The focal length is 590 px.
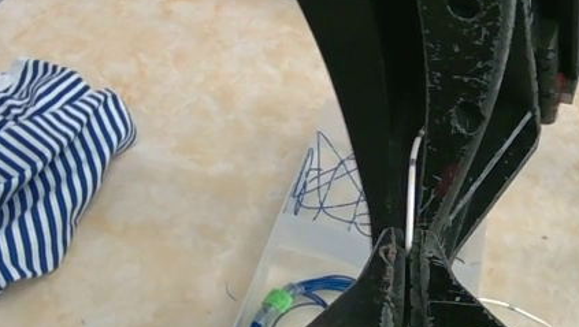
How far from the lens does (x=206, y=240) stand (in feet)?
1.748

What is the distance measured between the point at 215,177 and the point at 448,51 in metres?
0.456

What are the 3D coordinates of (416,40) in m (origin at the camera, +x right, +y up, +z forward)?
(0.033, 0.032, 0.152)

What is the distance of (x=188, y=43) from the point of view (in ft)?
2.285

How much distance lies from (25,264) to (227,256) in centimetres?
14.8

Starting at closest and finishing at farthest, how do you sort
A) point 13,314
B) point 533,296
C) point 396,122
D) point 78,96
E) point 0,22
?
point 396,122 → point 13,314 → point 533,296 → point 78,96 → point 0,22

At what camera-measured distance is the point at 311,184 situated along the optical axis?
575mm

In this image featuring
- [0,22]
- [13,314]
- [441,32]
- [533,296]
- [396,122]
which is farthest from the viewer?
[0,22]

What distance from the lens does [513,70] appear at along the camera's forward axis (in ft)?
0.513

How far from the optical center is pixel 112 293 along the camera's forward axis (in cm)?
49.7

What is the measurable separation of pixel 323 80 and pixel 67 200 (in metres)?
0.297

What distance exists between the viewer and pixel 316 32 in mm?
152

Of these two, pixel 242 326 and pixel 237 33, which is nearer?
pixel 242 326

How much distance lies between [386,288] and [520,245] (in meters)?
0.497

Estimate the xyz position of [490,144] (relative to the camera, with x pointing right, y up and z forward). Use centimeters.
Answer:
(6.2, 0.6, 17.6)

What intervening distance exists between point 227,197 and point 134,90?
0.165m

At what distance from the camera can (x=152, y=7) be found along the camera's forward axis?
0.731m

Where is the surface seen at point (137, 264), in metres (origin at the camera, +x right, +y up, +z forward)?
(-0.120, -0.083, 0.515)

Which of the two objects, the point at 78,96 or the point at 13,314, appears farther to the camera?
the point at 78,96

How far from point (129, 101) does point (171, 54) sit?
0.273 ft

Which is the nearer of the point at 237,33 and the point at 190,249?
the point at 190,249

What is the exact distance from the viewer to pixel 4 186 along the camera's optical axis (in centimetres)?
49.8

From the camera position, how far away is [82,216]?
0.541 meters
